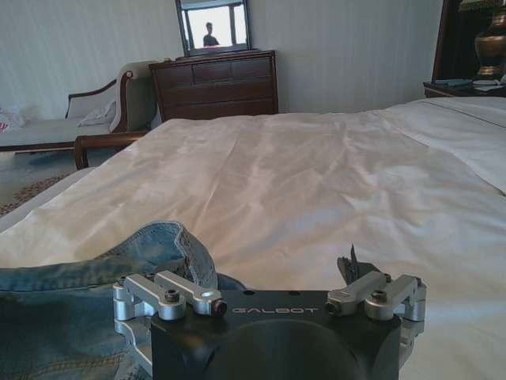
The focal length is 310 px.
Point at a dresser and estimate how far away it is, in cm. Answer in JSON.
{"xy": [204, 87], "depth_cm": 289.0}
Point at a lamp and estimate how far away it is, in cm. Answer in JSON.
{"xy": [491, 41], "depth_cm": 182.2}
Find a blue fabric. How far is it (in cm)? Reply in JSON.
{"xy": [58, 334], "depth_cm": 36.5}
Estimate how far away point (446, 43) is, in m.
2.875
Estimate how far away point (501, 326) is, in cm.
34.9
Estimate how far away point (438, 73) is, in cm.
299.9
